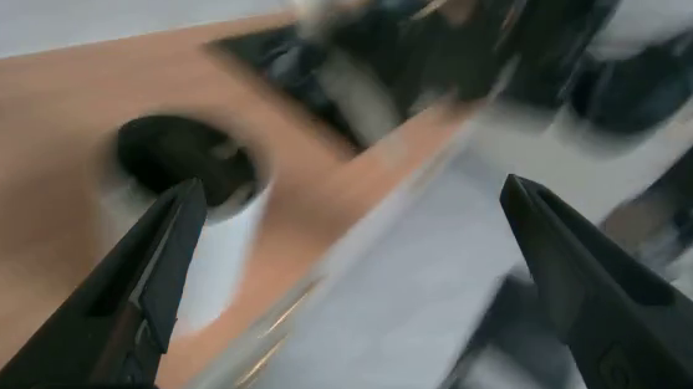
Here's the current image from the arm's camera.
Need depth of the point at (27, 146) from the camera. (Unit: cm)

50.9 cm.

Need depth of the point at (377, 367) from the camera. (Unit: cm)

141.9 cm.

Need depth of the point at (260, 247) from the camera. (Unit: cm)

55.7 cm.

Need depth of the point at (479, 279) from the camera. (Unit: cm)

186.3 cm.

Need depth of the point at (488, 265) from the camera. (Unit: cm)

189.8 cm.

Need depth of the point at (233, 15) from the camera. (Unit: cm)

103.5 cm.

